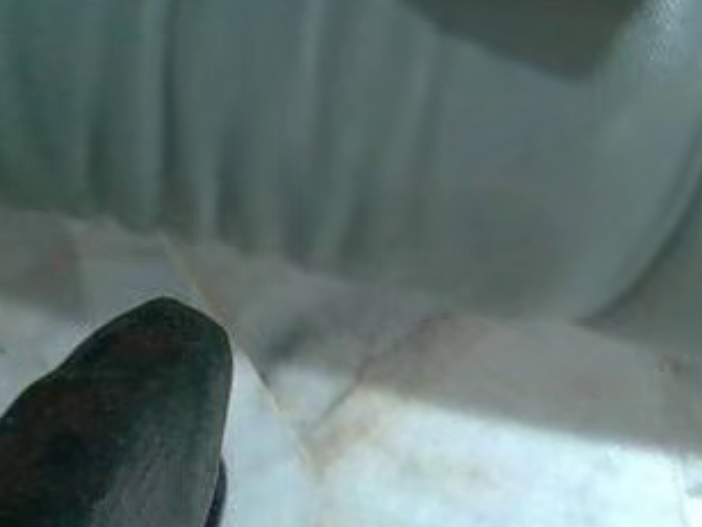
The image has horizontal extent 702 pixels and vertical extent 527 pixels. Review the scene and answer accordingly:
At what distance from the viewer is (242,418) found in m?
0.680

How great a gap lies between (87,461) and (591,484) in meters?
0.657

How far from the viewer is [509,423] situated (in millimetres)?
680

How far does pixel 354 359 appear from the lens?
685 millimetres

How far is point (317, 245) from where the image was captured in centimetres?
26.9

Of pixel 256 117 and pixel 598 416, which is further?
pixel 598 416

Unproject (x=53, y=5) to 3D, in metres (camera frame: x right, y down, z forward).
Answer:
(-0.070, -0.061, 0.233)

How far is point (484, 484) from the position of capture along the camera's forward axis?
67.8 centimetres

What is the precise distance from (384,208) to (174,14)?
0.072m

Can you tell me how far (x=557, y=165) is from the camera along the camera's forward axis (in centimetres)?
24.3

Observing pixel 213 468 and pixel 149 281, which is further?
pixel 149 281

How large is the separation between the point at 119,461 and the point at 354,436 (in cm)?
62.0

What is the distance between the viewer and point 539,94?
234mm

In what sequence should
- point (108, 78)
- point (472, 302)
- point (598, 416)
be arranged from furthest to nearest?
1. point (598, 416)
2. point (472, 302)
3. point (108, 78)

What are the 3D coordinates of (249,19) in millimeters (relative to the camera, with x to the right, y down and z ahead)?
(-24, -59, 232)

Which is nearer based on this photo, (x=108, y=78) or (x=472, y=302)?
(x=108, y=78)

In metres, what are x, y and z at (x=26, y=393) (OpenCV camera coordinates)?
(-0.027, 0.011, 0.082)

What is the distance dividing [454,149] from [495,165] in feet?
0.039

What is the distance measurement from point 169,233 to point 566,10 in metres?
0.128

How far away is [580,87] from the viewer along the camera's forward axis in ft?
0.770

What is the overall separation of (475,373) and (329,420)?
0.368 ft

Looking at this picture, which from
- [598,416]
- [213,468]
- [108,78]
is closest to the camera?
[213,468]

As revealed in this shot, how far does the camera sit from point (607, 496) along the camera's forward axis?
0.677 meters
